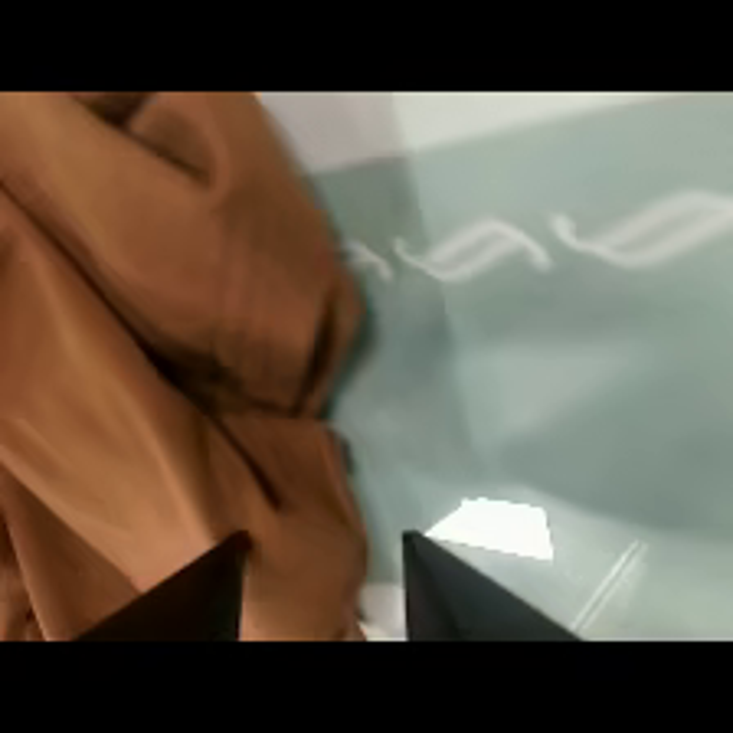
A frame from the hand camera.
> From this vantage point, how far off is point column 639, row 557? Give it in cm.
15.1 cm
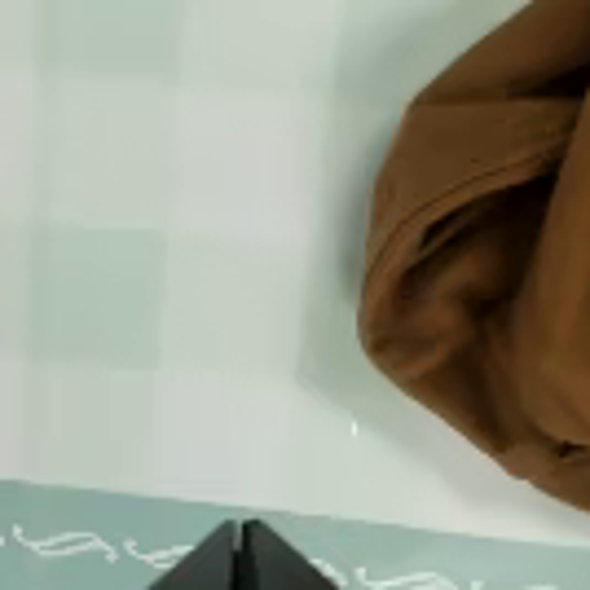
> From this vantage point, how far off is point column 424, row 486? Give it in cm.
31.0 cm
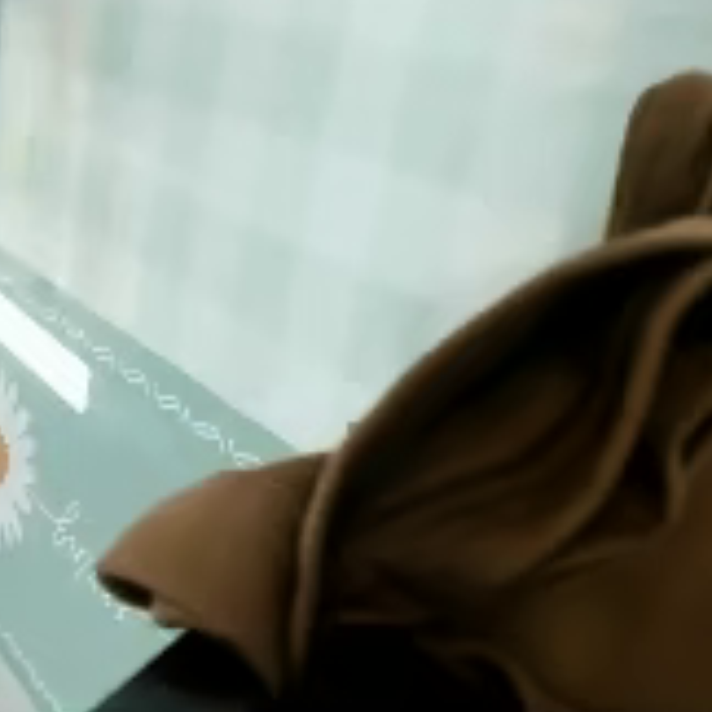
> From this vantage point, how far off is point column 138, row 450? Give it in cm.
51.8 cm
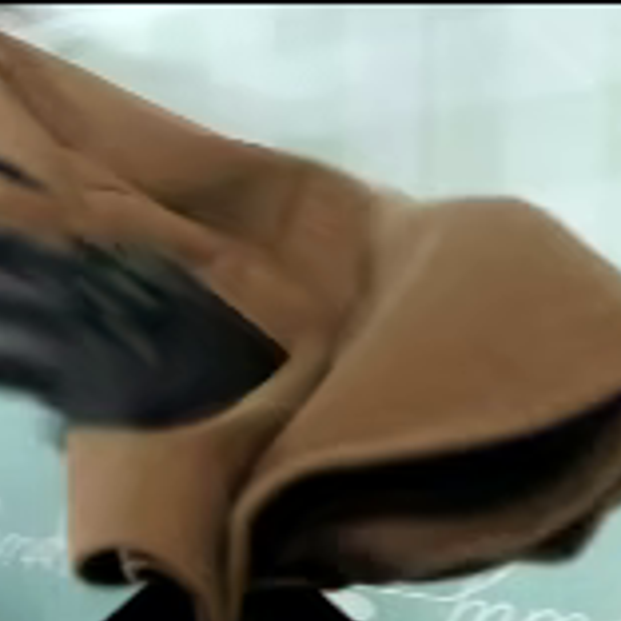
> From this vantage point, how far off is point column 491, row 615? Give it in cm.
38.7 cm
